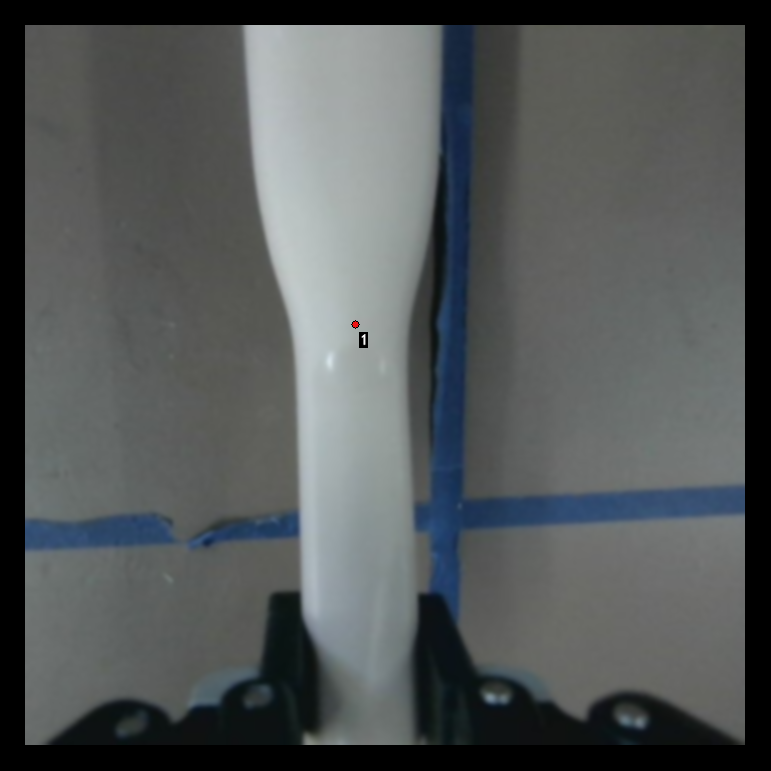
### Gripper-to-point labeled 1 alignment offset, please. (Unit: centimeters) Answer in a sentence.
The offset is 0.2 cm to the left and 7.3 cm up.

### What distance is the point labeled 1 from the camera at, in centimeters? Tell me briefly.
Around 13.7 cm.

